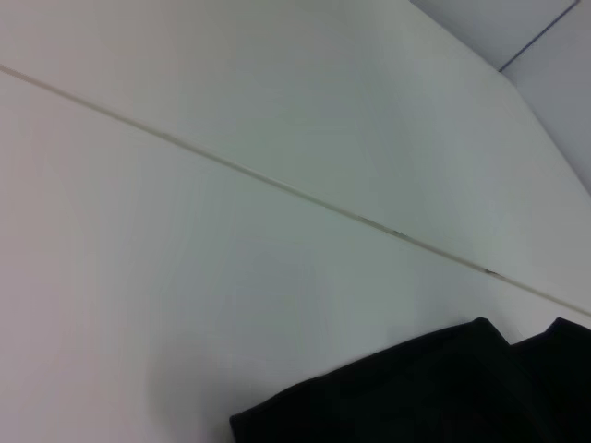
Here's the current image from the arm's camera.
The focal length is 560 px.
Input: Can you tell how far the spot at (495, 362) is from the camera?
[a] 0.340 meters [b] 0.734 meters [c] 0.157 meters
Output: a
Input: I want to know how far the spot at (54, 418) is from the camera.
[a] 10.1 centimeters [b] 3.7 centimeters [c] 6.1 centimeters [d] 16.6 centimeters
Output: d
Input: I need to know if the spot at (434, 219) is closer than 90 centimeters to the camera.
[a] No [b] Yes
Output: b
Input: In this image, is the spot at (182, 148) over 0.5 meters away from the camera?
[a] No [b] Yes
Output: a
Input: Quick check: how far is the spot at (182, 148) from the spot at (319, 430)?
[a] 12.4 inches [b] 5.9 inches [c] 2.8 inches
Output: b
